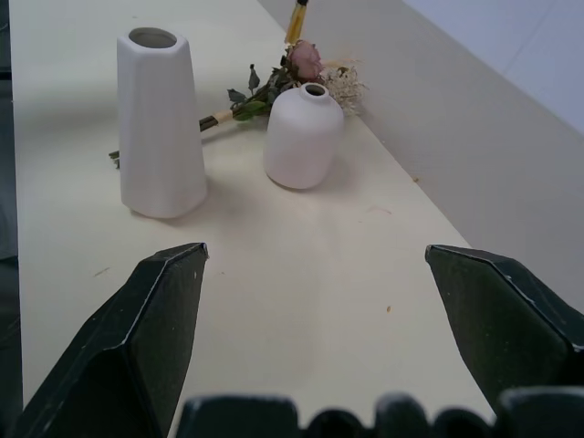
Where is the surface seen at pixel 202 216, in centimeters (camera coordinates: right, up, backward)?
(-7.8, 0.2, -33.2)

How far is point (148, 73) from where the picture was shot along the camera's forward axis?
0.232m

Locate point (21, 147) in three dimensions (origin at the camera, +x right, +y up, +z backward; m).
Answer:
(-0.250, 0.067, -0.336)

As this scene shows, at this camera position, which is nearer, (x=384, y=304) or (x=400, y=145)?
(x=384, y=304)

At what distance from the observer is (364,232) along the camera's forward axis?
1.207 feet

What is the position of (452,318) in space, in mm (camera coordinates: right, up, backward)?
(42, -25, -92)

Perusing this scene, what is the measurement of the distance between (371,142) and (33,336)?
0.405 metres

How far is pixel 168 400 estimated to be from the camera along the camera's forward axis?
0.071 metres

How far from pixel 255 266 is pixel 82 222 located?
149 millimetres

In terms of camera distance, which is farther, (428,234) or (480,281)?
(428,234)

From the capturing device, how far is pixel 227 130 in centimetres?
41.9

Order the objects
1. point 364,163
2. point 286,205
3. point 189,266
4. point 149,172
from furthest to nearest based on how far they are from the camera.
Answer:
point 364,163
point 286,205
point 149,172
point 189,266

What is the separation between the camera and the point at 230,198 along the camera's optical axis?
0.355 m

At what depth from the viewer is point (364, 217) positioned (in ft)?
1.251

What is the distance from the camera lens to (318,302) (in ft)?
0.991

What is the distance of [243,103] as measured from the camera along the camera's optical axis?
409mm

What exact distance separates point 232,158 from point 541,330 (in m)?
0.356

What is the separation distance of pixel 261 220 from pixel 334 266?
0.081m

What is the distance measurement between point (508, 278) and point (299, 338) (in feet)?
0.739

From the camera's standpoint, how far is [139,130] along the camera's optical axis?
10.16 inches

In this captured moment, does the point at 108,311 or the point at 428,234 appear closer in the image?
the point at 108,311

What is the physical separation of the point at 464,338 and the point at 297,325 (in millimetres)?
210

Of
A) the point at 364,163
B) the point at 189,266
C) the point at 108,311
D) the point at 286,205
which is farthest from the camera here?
the point at 364,163
